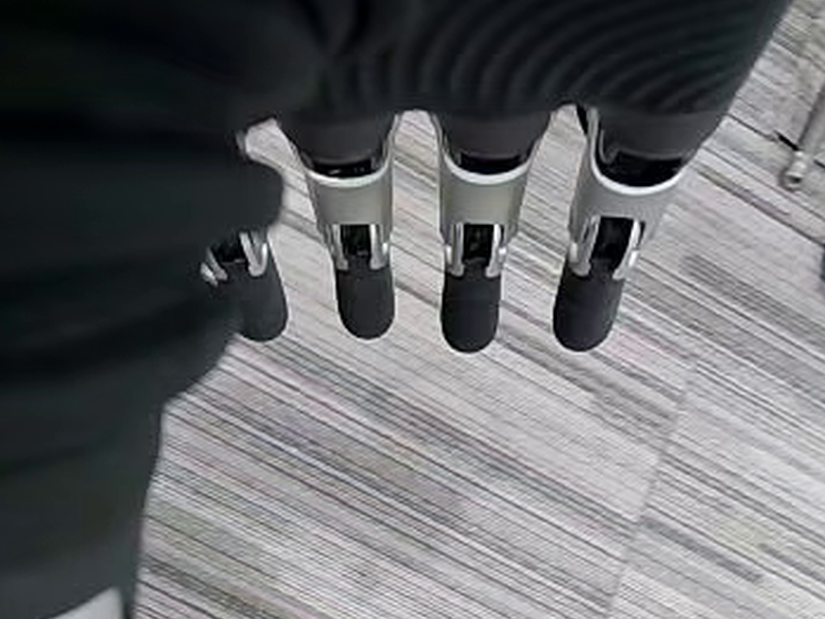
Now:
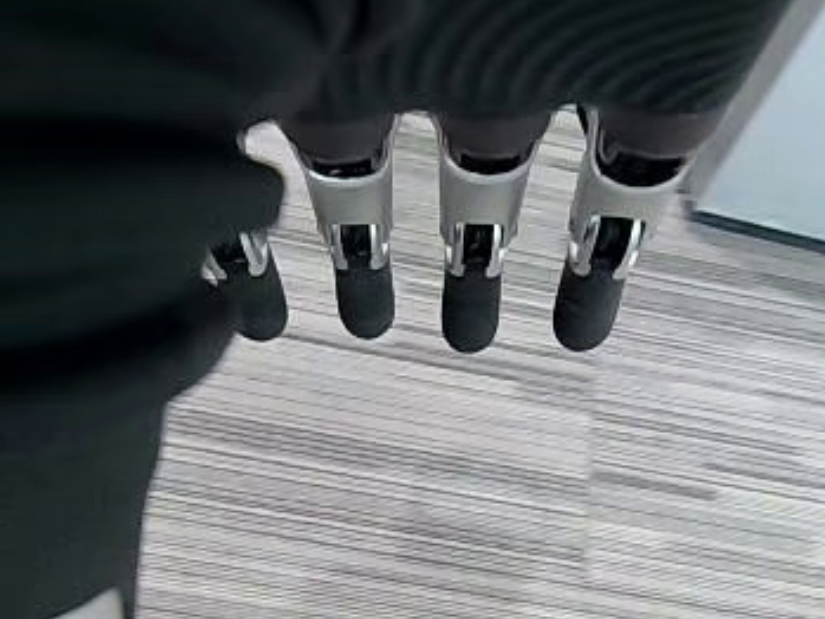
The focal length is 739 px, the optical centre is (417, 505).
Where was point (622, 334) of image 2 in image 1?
[717, 379]
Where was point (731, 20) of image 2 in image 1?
on the gripper
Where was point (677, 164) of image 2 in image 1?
on the gripper
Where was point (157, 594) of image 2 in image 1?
[158, 504]
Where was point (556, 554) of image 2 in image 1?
[581, 591]
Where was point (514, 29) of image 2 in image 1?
on the gripper
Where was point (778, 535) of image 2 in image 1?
out of view
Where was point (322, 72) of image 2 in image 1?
on the gripper
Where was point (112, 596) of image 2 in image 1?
on the gripper
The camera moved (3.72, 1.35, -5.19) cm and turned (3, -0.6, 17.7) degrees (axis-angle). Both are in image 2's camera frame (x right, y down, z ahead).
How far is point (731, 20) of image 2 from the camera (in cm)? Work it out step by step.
Match in image 1: it moves with the camera, so can't triangulate
Depth ≈ 7.2 cm
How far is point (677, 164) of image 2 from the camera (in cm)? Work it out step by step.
Match in image 1: it moves with the camera, so can't triangulate
Depth ≈ 12.4 cm
